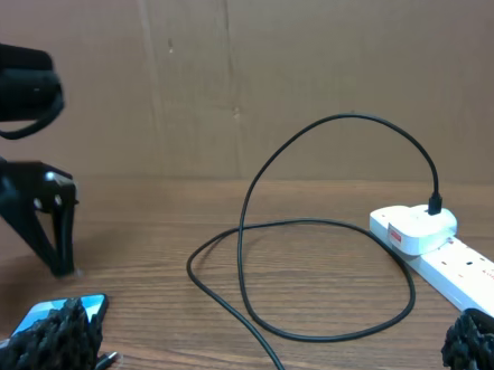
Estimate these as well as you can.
From the fingertips, the distance to the phone at (x=94, y=301) comes to 0.338 m.
